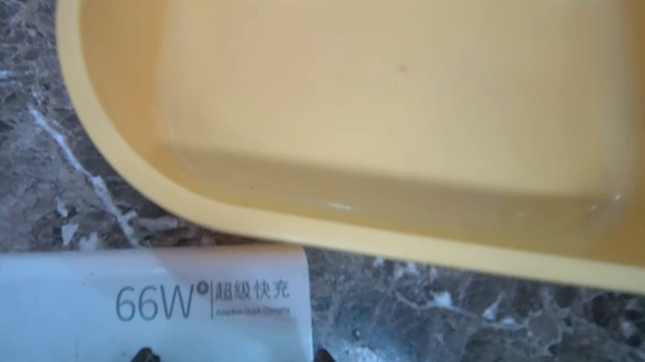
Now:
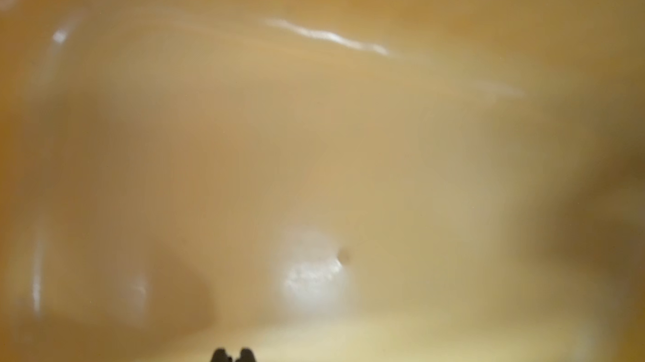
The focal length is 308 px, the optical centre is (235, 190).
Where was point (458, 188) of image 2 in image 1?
out of view
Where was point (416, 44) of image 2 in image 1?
out of view
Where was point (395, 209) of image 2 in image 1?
out of view
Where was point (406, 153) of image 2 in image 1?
out of view
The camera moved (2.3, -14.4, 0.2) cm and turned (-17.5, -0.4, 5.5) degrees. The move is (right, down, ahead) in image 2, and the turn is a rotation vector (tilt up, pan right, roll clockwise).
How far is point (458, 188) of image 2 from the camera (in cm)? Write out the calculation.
Same point in image 1: out of view, so can't triangulate
Estimated depth: about 11.0 cm
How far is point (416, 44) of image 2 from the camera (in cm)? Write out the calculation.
Same point in image 1: out of view, so can't triangulate
Estimated depth: about 10.2 cm
